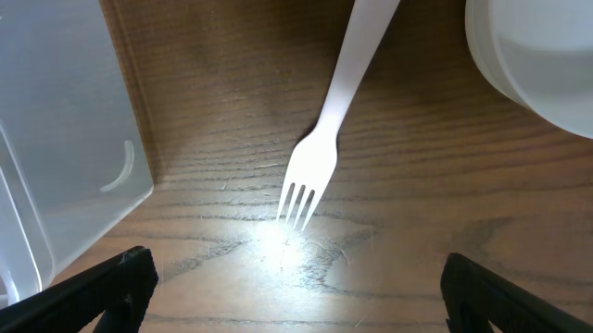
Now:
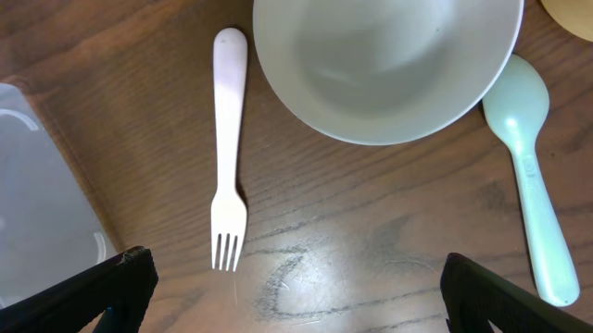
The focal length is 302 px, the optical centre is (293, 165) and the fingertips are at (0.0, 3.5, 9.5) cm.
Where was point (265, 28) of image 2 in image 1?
out of view
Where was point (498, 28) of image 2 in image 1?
out of view
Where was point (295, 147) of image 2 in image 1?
[420, 107]
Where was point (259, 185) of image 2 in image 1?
[360, 138]
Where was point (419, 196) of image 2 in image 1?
[531, 201]
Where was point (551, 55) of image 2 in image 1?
out of view
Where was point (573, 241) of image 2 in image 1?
out of view
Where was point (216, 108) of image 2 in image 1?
[347, 31]
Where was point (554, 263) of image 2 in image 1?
out of view
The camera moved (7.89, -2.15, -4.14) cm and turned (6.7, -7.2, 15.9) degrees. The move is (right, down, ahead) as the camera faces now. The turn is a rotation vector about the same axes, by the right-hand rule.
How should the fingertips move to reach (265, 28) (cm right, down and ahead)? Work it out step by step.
Match in image 1: out of view, so can't triangulate
Estimated depth ≈ 15.4 cm
Right of the camera = (x − centre x) × depth ÷ focal length = (265 − 293) × 15.4 ÷ 302 = -1.4 cm
Down from the camera = (y − centre y) × depth ÷ focal length = (28 − 165) × 15.4 ÷ 302 = -7.0 cm
Offset = (right, down, depth) − fingertips = (-1.4, -7.0, 15.4) − (0.0, 3.5, 9.5) = (-1.4, -10.5, 5.9) cm
Would closing now pinch that exact spot? no
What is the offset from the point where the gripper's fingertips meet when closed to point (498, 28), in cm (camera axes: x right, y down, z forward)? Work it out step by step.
Match in image 1: out of view, so can't triangulate
Estimated depth ≈ 14.2 cm
Right of the camera ≈ 9.7 cm
Down from the camera ≈ -6.6 cm
Offset = (right, down, depth) − fingertips = (9.7, -6.6, 14.2) − (0.0, 3.5, 9.5) = (9.7, -10.1, 4.7) cm
Would closing now pinch that exact spot? no
